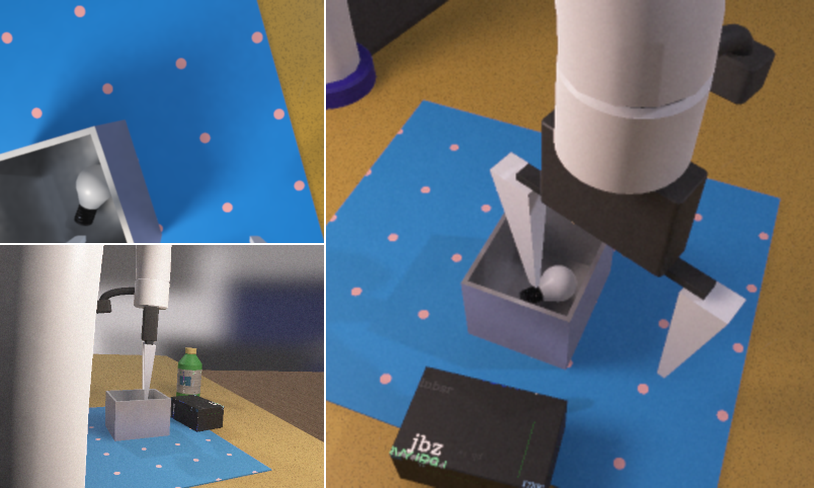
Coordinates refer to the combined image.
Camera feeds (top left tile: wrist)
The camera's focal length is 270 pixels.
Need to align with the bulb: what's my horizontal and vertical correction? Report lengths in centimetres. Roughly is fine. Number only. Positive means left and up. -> [5, 2]
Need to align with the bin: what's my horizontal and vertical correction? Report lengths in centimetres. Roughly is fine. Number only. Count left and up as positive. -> [9, 1]
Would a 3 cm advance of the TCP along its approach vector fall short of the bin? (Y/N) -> Y.
